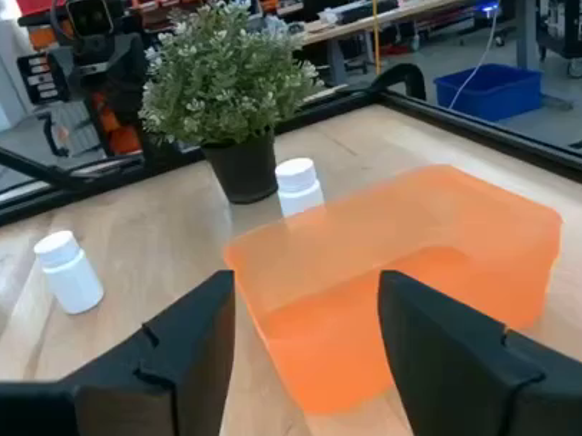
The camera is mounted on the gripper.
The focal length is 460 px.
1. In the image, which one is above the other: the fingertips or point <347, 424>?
The fingertips
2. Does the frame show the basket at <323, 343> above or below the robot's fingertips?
Below
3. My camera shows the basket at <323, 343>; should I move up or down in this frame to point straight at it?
Down
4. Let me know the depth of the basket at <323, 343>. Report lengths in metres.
0.265 m
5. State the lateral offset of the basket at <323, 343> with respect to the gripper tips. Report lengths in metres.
0.027 m to the right
